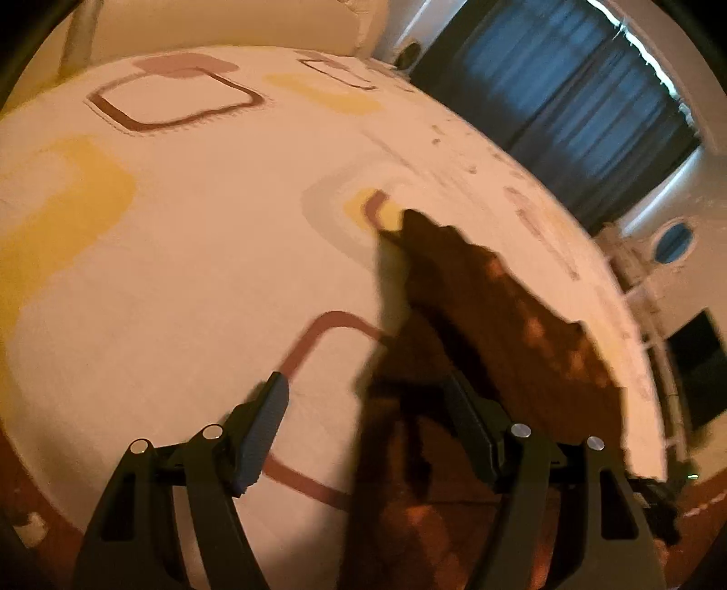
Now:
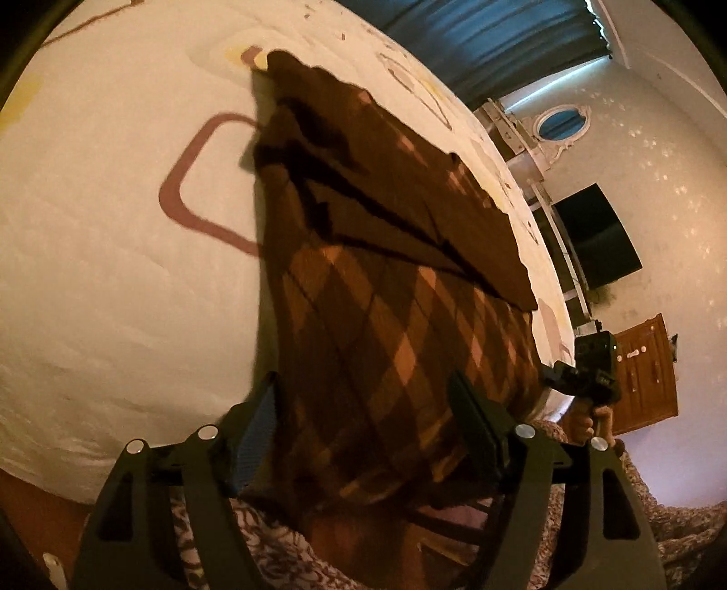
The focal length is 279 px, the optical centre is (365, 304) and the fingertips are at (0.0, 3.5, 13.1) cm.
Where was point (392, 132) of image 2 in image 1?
[522, 316]
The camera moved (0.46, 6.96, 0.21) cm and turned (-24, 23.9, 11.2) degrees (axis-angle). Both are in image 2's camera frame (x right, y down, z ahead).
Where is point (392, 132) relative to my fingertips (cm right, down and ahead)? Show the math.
Same point in image 1: (522, 316)
Lens distortion: too large to triangulate
Estimated depth ≈ 24.4 cm
Right of the camera ≈ 2.7 cm
Down from the camera ≈ -17.5 cm
Offset = (right, down, depth) − fingertips = (2.7, -17.5, 24.4) − (0.0, 3.5, 13.1) = (2.7, -21.0, 11.3) cm
Between the fingers? no
